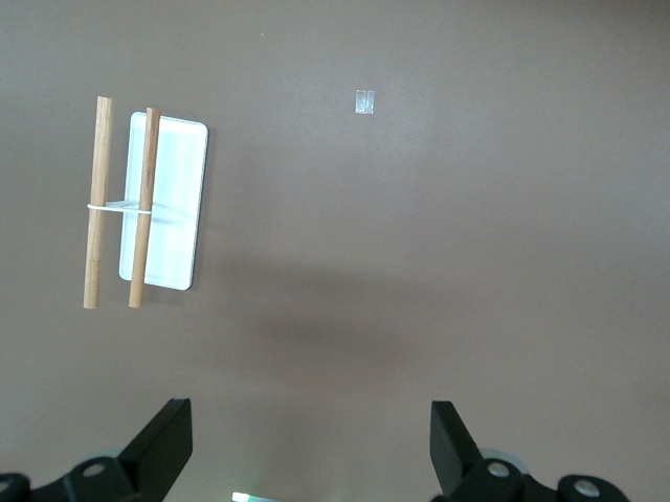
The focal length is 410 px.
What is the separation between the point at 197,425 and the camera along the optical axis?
639 millimetres

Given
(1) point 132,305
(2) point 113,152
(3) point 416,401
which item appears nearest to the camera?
(1) point 132,305

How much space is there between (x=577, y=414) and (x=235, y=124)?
664mm

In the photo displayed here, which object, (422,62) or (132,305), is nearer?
(132,305)

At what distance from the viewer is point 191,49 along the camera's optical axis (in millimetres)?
541

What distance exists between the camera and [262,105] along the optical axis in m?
0.551

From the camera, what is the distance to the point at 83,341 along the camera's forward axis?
0.620 meters

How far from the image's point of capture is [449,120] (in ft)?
1.793

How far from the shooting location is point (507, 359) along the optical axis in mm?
603

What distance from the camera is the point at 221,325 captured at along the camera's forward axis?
0.608 meters

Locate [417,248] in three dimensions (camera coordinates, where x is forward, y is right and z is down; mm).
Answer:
(579, 112, -10)

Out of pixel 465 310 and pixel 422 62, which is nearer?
pixel 422 62

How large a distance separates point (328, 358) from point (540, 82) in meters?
0.485

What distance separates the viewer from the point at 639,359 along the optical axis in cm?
59.7

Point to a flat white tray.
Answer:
(177, 210)

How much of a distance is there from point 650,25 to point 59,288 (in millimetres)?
895

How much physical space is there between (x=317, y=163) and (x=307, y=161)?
15mm

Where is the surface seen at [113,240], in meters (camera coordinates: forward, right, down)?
(0.590, -0.329, -0.023)
